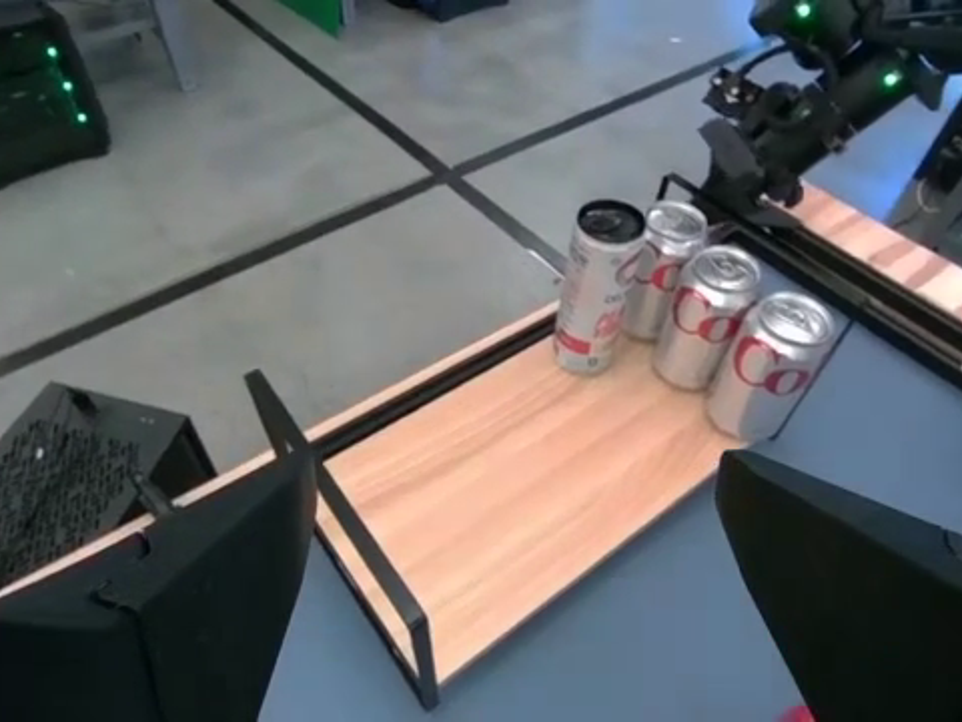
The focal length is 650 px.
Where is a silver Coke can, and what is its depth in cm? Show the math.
Location: (716, 293)
Opposite edges: (669, 383), (737, 249)
Apparent size = √((737 − 669)² + (383 − 249)²) = 150 px
Physical size ≈ 13.1 cm
Distance from the camera = focal length × physical size / apparent size = 650 × 13.1 / 150 = 56.8 cm
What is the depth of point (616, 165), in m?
2.437
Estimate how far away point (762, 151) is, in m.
0.534
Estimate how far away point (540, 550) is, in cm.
49.8
